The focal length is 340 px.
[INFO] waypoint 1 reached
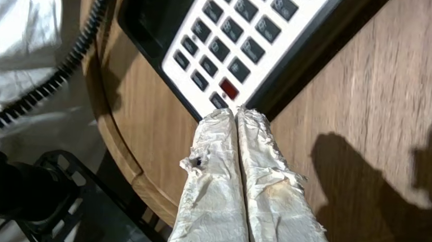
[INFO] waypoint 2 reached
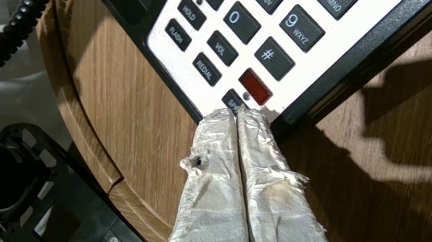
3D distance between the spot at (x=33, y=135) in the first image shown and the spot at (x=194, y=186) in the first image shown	58.8 centimeters
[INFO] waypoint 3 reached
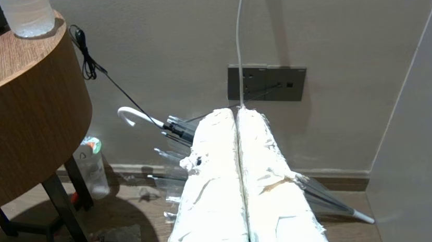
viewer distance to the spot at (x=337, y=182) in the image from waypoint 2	16.5 centimeters
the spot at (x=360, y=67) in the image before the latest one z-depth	11.7 centimeters
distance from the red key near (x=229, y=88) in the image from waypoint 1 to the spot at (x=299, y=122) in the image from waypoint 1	5.6 centimeters
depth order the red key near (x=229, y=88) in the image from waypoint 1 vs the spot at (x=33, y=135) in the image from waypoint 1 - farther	the spot at (x=33, y=135) in the image from waypoint 1
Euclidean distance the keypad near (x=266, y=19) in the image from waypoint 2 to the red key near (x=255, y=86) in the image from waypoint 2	2.7 centimeters
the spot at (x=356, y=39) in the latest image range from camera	72.9 centimeters
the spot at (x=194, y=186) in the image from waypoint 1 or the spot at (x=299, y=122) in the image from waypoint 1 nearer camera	the spot at (x=194, y=186) in the image from waypoint 1
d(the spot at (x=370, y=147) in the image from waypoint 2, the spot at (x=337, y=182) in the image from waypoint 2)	2.3 centimeters
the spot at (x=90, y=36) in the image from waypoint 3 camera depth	74.5 centimeters
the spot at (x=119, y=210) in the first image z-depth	49.9 centimeters
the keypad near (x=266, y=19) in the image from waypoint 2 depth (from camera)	13.3 centimeters
